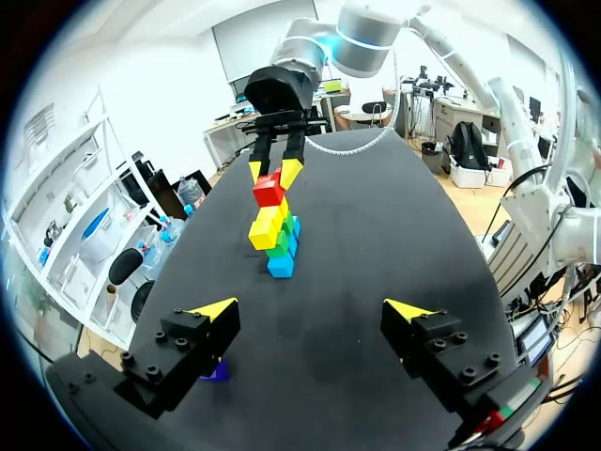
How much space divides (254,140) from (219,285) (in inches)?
134.43

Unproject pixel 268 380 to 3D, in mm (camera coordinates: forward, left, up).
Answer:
(195, 53, -192)

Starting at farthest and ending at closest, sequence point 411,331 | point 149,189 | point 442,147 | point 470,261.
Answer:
point 442,147, point 149,189, point 470,261, point 411,331

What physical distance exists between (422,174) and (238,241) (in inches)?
18.65

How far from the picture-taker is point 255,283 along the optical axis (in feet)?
1.029

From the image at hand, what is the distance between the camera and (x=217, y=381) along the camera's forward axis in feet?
0.636

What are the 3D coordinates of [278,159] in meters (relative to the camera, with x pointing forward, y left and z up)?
(0.674, 0.111, 0.253)

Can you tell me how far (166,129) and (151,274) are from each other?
75.89 inches

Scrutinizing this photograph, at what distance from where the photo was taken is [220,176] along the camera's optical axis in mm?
2673

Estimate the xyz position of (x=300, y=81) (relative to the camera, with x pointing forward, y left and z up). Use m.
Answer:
(0.230, 0.014, 0.217)

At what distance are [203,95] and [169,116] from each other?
74.4cm

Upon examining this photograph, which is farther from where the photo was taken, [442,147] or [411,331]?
[442,147]

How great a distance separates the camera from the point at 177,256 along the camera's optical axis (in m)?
0.407

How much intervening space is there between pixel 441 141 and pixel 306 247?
2107 mm

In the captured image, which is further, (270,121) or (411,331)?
(270,121)

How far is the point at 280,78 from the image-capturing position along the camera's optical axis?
7.37 inches

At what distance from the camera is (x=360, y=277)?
0.282 meters

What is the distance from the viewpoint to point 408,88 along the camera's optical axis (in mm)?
1809

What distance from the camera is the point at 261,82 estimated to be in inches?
7.49

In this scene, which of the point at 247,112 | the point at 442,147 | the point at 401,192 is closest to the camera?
the point at 401,192

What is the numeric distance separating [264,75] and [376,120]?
89.00 inches

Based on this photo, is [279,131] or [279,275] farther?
[279,275]

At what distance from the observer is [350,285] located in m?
0.277
